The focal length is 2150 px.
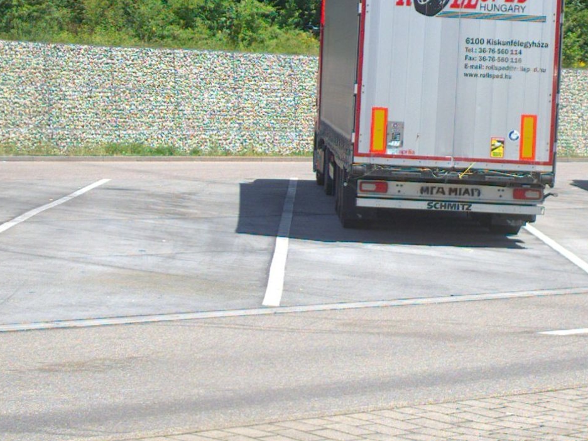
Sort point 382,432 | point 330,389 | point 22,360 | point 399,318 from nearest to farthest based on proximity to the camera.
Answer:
1. point 382,432
2. point 330,389
3. point 22,360
4. point 399,318

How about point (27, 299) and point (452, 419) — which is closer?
point (452, 419)

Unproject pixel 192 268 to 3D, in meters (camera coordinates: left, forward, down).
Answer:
(1.06, 22.47, 0.50)

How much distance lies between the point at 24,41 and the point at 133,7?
5.36 metres

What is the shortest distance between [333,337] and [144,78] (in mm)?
36674

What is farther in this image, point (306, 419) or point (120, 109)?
point (120, 109)

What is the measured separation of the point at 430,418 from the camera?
406 inches

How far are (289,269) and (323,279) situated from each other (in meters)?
0.88

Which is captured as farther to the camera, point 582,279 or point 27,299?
point 582,279

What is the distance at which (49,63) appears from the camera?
50.1 meters

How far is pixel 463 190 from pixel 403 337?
1120 centimetres

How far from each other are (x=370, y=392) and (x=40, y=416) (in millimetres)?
2096

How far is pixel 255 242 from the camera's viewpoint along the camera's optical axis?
85.2 feet

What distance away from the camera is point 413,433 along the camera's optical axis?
9.90 meters

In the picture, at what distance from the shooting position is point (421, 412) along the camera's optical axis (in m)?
10.5

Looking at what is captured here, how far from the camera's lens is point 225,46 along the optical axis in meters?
56.2

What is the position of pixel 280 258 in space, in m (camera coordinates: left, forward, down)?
(0.15, 23.73, 0.42)

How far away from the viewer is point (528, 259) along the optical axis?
2540 centimetres

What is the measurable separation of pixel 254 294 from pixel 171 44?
3492cm

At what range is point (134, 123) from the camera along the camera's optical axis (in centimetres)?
5171

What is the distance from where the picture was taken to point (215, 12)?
57.1 m

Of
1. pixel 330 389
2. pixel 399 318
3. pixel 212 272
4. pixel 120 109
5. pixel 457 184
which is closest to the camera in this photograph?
pixel 330 389

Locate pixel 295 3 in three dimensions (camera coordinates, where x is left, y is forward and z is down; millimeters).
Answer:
(-45, 60508, -6080)
